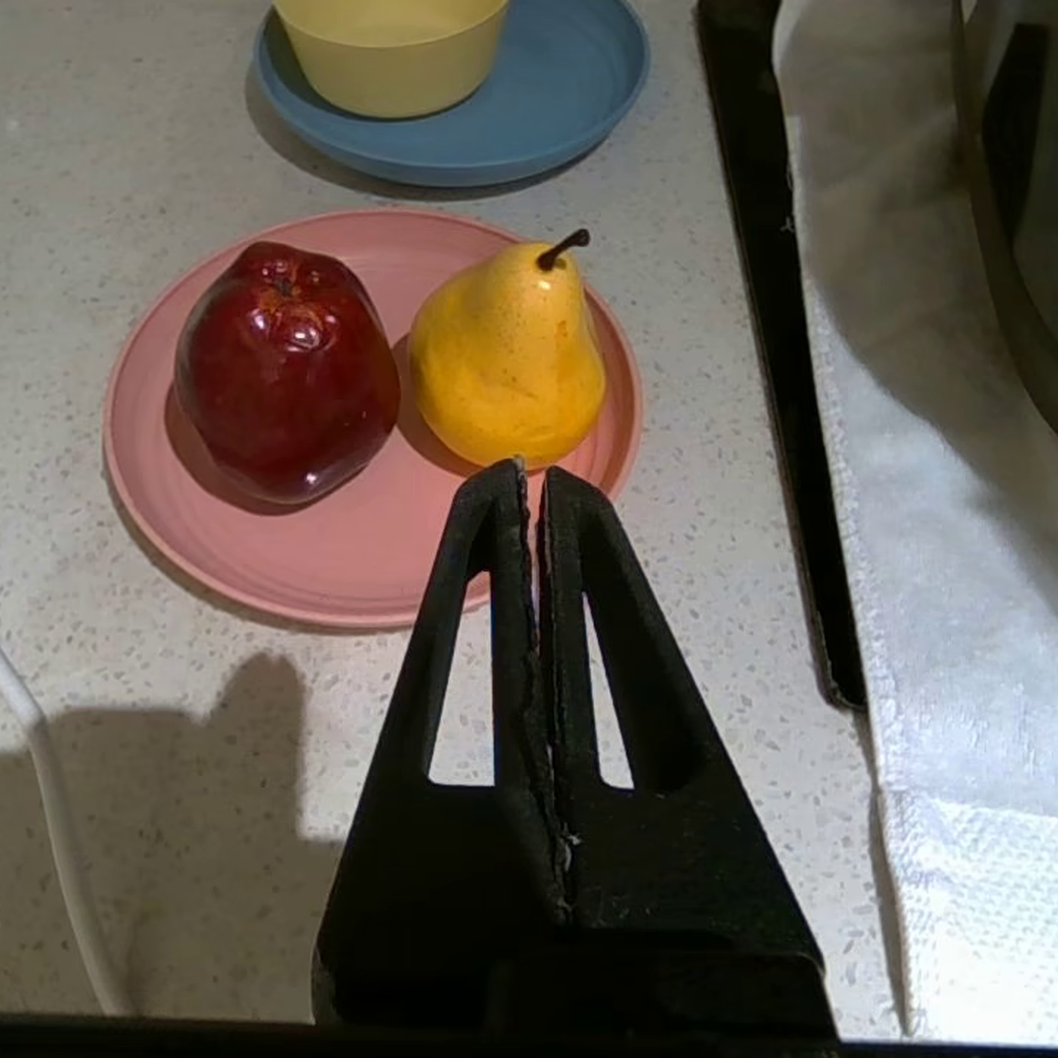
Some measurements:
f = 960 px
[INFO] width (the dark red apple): 6.6 cm
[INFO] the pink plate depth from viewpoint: 32.2 cm
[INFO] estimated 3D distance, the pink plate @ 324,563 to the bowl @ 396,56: 25.4 cm
